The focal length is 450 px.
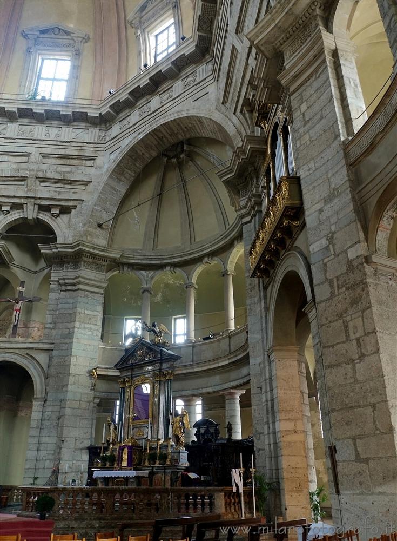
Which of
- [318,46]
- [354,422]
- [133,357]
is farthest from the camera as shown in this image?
[133,357]

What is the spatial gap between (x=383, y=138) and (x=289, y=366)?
18.3 feet

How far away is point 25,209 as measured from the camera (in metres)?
18.9

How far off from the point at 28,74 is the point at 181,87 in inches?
341

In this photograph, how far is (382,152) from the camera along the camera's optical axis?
6.26 m

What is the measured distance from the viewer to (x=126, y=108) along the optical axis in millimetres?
19656

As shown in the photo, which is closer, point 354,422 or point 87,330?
point 354,422

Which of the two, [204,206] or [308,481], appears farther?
[204,206]

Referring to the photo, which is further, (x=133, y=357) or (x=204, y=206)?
(x=204, y=206)

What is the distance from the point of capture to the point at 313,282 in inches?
280

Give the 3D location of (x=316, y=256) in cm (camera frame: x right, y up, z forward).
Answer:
(184, 22, 702)

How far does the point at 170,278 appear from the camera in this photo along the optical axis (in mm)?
21875

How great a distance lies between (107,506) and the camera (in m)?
8.77

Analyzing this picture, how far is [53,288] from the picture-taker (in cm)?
1798

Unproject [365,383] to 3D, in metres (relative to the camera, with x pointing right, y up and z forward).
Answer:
(2.13, -1.43, 5.71)

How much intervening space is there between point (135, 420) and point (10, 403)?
699cm

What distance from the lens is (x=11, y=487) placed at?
14328 mm

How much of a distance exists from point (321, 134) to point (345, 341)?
3544mm

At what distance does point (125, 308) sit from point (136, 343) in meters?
7.02

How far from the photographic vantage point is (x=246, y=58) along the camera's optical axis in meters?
12.8

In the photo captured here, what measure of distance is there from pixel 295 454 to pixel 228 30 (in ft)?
39.4

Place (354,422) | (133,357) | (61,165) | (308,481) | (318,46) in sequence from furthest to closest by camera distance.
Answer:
(61,165)
(133,357)
(308,481)
(318,46)
(354,422)

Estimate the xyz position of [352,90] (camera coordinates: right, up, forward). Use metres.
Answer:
(2.57, 3.01, 7.50)
